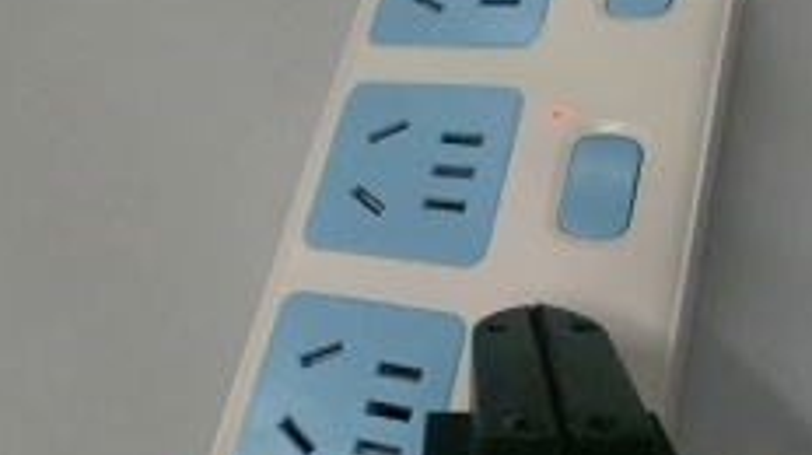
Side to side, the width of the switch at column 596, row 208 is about 0.4 in.
